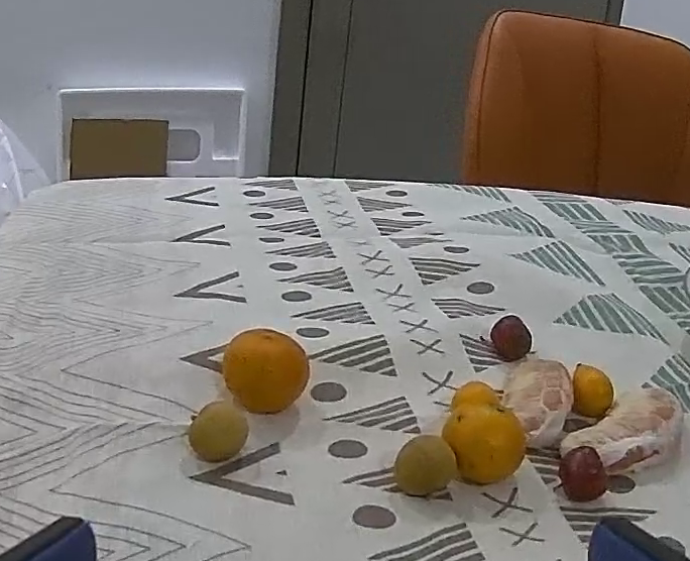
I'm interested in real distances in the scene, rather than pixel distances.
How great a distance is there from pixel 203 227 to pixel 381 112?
139.7 centimetres

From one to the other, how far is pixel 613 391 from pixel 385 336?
0.432 ft

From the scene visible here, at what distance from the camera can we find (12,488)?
0.293 metres

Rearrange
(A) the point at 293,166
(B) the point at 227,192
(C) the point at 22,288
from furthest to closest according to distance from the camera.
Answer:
1. (A) the point at 293,166
2. (B) the point at 227,192
3. (C) the point at 22,288

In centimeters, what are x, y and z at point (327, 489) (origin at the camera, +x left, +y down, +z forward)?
(0.8, 9.1, 31.7)

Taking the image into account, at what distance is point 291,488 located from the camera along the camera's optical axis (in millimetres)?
316

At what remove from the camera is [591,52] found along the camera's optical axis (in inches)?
38.25

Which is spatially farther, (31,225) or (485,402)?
(31,225)

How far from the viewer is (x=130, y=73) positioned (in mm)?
1742

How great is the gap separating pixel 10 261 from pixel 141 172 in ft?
4.494

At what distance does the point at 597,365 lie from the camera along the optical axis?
43.1 centimetres

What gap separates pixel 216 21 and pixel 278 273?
4.618ft

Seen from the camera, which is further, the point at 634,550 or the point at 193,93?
the point at 193,93

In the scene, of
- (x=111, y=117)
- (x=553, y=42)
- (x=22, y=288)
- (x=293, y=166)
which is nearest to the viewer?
(x=22, y=288)

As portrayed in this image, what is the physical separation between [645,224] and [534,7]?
4.375 feet

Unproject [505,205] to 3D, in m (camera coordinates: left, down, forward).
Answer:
(-0.145, -0.069, 0.669)

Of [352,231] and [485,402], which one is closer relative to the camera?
[485,402]

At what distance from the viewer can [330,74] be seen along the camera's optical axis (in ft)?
5.983

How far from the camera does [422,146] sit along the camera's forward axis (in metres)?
1.937

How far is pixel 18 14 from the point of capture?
1625 mm

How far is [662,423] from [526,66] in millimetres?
653

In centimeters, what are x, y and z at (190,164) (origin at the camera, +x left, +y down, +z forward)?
(38.5, -29.2, 183.9)

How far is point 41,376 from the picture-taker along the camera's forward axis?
36.4cm
